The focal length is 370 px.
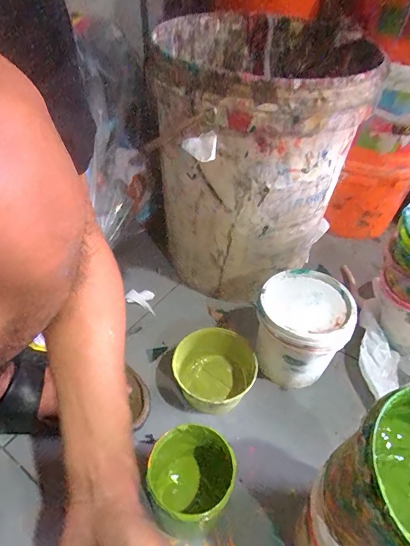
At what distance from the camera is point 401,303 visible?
51.8 centimetres

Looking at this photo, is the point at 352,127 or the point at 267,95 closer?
the point at 267,95

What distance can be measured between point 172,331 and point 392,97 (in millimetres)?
520

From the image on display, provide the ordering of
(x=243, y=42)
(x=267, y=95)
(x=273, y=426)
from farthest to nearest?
1. (x=243, y=42)
2. (x=273, y=426)
3. (x=267, y=95)

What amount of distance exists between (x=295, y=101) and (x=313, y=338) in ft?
0.879

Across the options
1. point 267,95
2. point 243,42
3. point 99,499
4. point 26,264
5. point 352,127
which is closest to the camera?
point 26,264

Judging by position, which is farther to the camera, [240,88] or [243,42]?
[243,42]

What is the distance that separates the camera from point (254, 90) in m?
0.389

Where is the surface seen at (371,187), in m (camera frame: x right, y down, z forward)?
(0.308, -0.158, 0.690)

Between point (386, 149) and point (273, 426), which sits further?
point (386, 149)

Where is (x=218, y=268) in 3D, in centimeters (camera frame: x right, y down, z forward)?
(2.2, -0.7, 60.4)

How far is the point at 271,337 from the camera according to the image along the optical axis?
484 millimetres

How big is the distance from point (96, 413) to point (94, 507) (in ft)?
0.232

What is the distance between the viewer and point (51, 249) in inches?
6.82

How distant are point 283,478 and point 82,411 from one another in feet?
0.887

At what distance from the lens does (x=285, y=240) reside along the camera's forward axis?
0.562 metres

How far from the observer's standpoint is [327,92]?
396 millimetres

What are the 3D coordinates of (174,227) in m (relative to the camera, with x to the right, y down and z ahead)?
(-0.051, -0.075, 0.618)

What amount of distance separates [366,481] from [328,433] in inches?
10.37

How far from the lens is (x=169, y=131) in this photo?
491 mm

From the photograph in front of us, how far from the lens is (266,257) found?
0.583m

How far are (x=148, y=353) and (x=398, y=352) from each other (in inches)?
15.11

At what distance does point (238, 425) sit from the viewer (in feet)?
1.639
